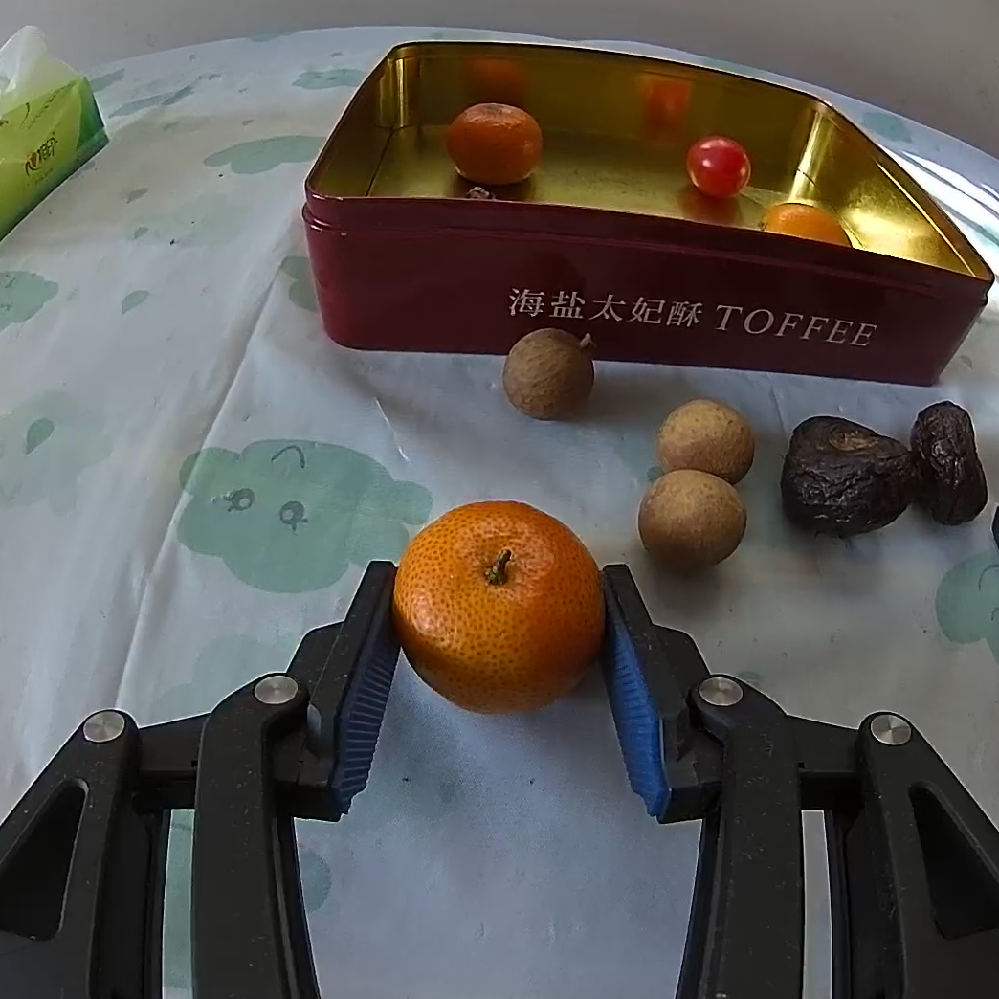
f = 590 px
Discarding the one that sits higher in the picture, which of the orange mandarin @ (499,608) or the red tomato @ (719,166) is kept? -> the orange mandarin
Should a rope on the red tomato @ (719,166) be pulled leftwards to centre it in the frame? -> yes
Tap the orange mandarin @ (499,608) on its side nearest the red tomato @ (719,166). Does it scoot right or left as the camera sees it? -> left
